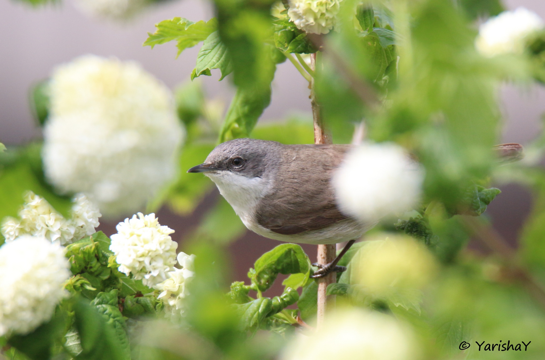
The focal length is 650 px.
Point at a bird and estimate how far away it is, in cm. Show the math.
Pixel: (294, 190)
Endpoints: (187, 171), (517, 160)
Size in pixels = √((517 − 187)² + (171 − 160)²) = 330 px
Actual size ≈ 13.3 cm
Depth = focal length × actual size ÷ size in pixels = 650 × 13.3 ÷ 330 = 26.2 cm
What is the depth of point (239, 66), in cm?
12.1
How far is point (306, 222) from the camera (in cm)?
25.3
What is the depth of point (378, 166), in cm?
11.8
